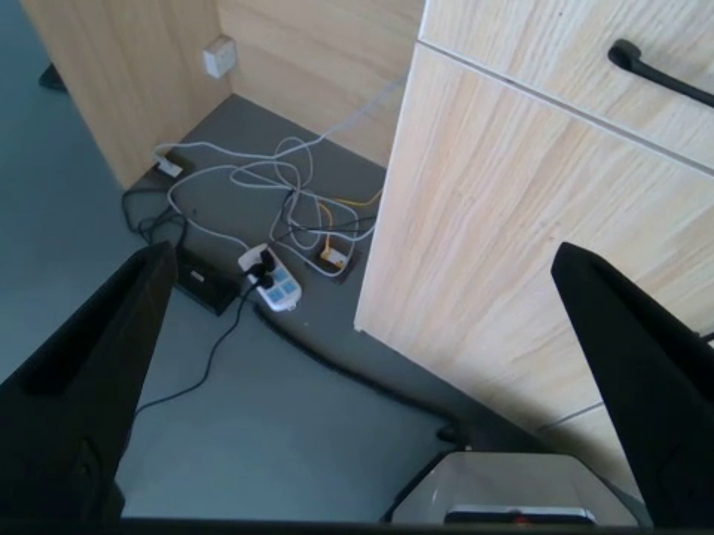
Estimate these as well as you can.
(1) Along the viewing direction, how far away is the surface at column 170, row 434 (cm)?
Solution: Roughly 96.1cm.
(2) What's the depth to the surface at column 159, row 462 (cm)?
Solution: Roughly 93.5cm.
(3) What's the camera depth reading for the surface at column 155, row 143 (cm)?
Solution: Roughly 120.6cm.
(4) How far from the camera would you say the surface at column 226, row 419 is (cm)?
Solution: Roughly 98.4cm.
(5) Quick check: how far is the surface at column 155, row 143 from the surface at column 159, row 462 (cm)?
Solution: Roughly 74.3cm.
(6) Estimate the distance that separates the surface at column 362, row 94 and the surface at column 170, row 434. Give it in cm.
Solution: Roughly 83.1cm.
(7) Give me the depth of the surface at column 388, row 95. Give it in cm.
Solution: Roughly 109.3cm.
(8) How far is the surface at column 226, row 419 to the surface at column 388, row 95 (cm)?
Solution: Roughly 76.4cm.
